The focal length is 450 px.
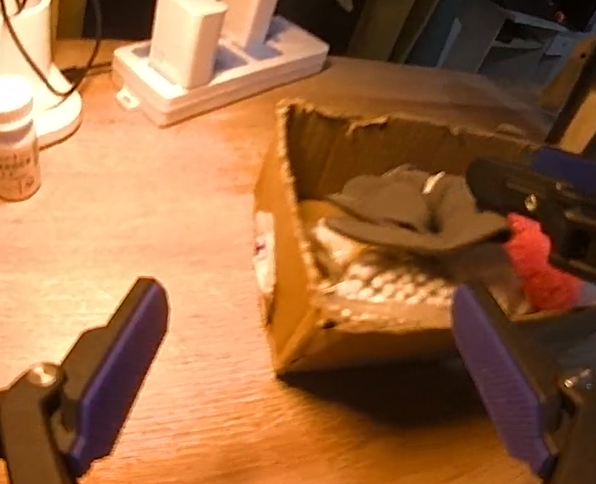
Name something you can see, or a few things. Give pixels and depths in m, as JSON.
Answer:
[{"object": "box", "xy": [381, 126], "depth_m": 0.241}, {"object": "glove", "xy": [396, 202], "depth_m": 0.214}]

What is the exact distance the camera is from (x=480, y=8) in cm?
100.4

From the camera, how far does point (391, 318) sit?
0.18 m

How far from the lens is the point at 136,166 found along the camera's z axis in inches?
10.11

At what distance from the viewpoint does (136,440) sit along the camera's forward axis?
0.532ft

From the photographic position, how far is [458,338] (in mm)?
114

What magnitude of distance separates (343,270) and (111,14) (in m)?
0.50

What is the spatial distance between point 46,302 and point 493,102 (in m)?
0.50

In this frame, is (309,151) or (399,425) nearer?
(399,425)

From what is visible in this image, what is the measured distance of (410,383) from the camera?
0.719 feet

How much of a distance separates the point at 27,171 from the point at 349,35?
897 millimetres

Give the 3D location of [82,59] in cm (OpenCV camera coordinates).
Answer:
(-17.2, -13.8, 30.0)

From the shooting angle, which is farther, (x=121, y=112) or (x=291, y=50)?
(x=291, y=50)

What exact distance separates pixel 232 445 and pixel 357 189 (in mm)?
142

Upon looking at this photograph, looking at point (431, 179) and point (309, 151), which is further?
point (309, 151)

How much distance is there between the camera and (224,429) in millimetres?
178

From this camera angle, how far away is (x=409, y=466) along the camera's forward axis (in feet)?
0.62

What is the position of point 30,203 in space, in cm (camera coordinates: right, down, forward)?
(-14.7, -1.6, 21.3)
